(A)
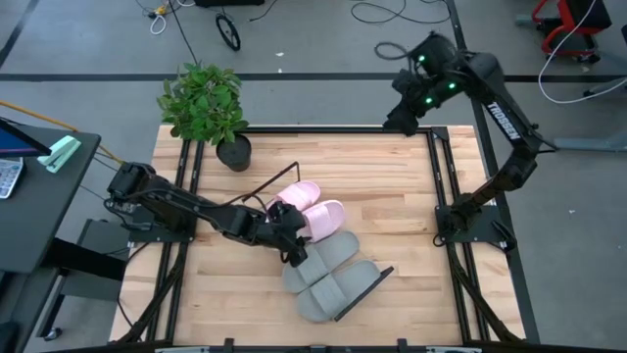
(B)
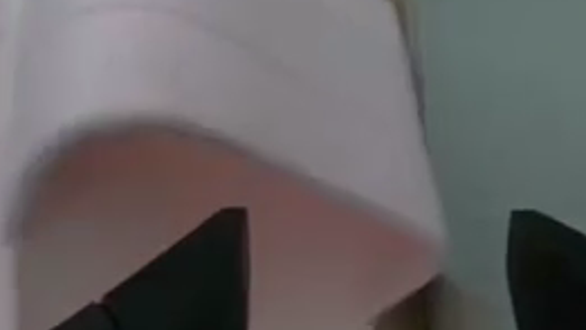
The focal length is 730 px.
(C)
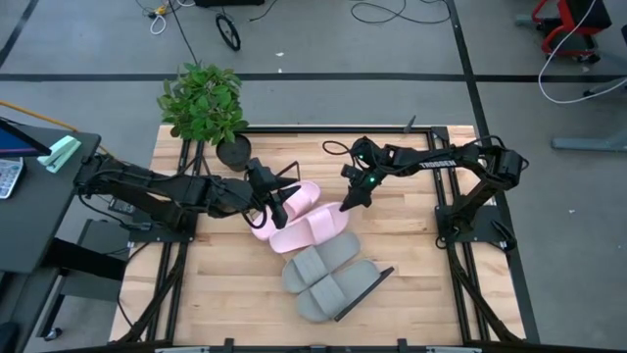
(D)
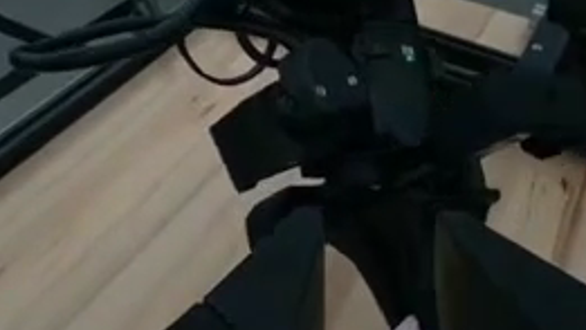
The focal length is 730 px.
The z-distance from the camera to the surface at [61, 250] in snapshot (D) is 0.506 m.
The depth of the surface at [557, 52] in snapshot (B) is 0.207 m.
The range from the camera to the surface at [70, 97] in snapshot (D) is 0.608 m.
